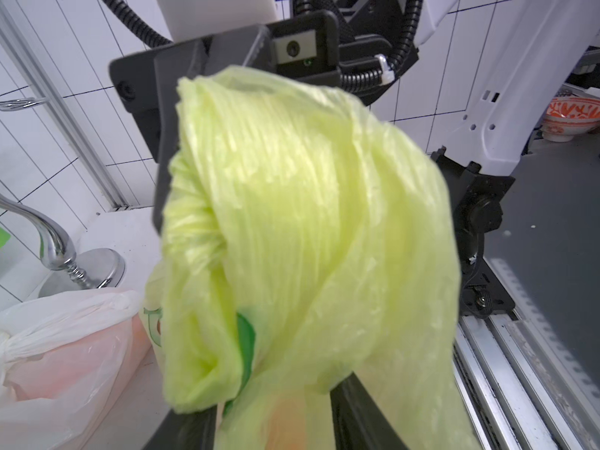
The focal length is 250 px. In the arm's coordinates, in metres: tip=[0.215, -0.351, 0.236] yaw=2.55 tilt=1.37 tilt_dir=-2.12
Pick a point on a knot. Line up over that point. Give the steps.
Knot: pixel (2, 338)
Spot straight below the gripper: (268, 368)
Gap right in the image ≈ -0.323 m
Gap up in the image ≈ 0.102 m
Image right, in the arm's axes = (cos(yaw), sin(yaw)) = (cos(2.55), sin(2.55)) = (-0.830, 0.558)
Image up, in the arm's axes = (-sin(yaw), cos(yaw)) = (-0.558, -0.830)
Move = gap right · image right + gap up · image up = -0.323 · (-0.830, 0.558) + 0.102 · (-0.558, -0.830) = (0.211, -0.265) m
New position = tip + move = (0.215, -0.351) + (0.211, -0.265) = (0.426, -0.616) m
Distance to move = √(0.211² + (-0.265)²) = 0.339 m
Lined up before moving (within 0.02 m)? 0.339 ≥ 0.02, so no
